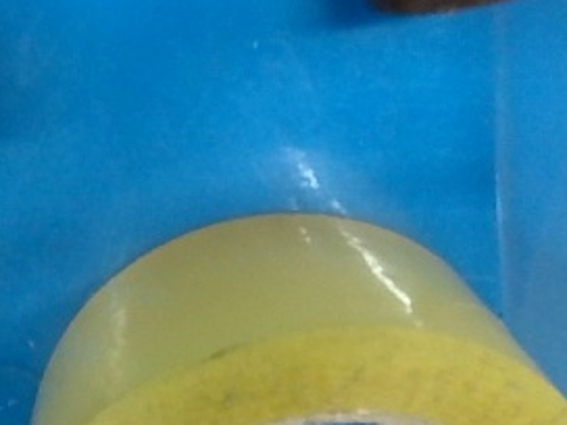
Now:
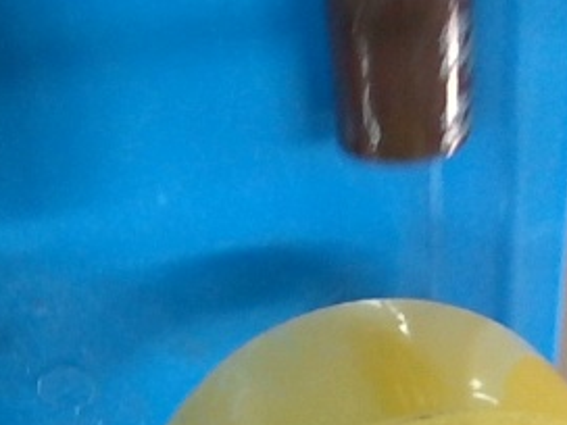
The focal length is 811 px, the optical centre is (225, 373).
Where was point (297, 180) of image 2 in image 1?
[309, 89]
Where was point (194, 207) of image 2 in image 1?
[171, 129]
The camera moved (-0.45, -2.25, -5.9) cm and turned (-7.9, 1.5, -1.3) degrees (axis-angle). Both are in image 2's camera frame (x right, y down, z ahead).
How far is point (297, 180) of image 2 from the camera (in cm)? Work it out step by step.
Same point in image 1: (309, 89)
Lens distortion: small
With the camera's turn undone = (309, 89) rotated by (7.9, -1.5, 1.3) degrees = (300, -41)
Shift in y = -41 - 180 = -221 px
Pixels from centre = -41 - 373 = -414 px
Depth = (focal length × move down - pixels from centre × move ahead) / shift = (811 × (-2.25) - (-414) × (-5.9)) / (-221) = (-1824.75 - 2442.6) / (-221) = -4267.35 / (-221) = 19.3 cm
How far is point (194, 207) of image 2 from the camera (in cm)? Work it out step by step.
Same point in image 1: (171, 129)
Lens distortion: small
With the camera's turn undone = (171, 129) rotated by (7.9, -1.5, 1.3) degrees = (153, -1)
Shift in y = -1 - 207 = -208 px
Pixels from centre = -1 - 373 = -374 px
Depth = (focal length × move down - pixels from centre × move ahead) / shift = (811 × (-2.25) - (-374) × (-5.9)) / (-208) = (-1824.75 - 2206.6) / (-208) = -4031.35 / (-208) = 19.4 cm
